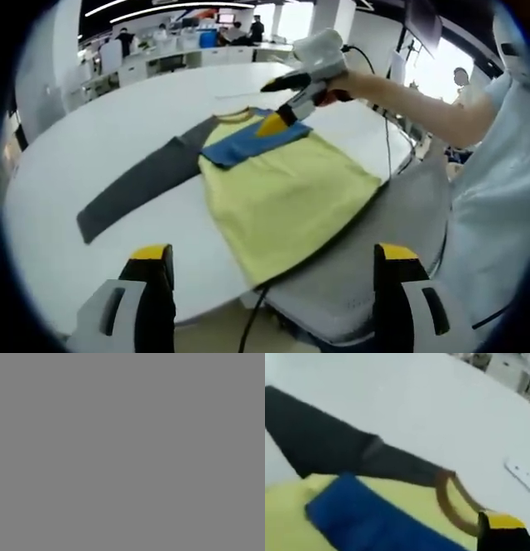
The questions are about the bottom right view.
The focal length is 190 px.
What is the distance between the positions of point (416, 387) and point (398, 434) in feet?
0.770

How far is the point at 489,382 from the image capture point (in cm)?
77.3

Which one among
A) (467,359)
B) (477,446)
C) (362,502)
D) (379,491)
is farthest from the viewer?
(467,359)

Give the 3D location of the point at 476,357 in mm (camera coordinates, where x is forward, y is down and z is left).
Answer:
(2576, -1410, -1283)

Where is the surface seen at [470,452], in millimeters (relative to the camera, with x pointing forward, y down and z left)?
(375, 4, -148)

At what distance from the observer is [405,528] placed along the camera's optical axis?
0.762 feet

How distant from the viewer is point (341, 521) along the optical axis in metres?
0.218

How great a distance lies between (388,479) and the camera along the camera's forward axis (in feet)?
0.936

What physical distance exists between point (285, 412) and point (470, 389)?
58.7 centimetres

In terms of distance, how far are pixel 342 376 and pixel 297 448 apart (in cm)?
30.3

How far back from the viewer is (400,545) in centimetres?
21.4

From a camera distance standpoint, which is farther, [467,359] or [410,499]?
[467,359]

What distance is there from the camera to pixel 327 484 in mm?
247

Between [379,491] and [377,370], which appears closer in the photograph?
[379,491]

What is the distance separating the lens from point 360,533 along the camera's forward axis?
213 mm

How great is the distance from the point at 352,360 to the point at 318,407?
1.072 ft

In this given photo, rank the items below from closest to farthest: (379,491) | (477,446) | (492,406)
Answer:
(379,491)
(477,446)
(492,406)

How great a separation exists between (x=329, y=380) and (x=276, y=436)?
24.7 centimetres

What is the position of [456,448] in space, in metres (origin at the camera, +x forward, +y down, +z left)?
(0.376, -0.005, -0.118)

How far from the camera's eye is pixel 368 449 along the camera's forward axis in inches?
12.56

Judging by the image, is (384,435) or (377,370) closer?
(384,435)

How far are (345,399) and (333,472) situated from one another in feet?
0.683

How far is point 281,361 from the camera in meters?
0.519
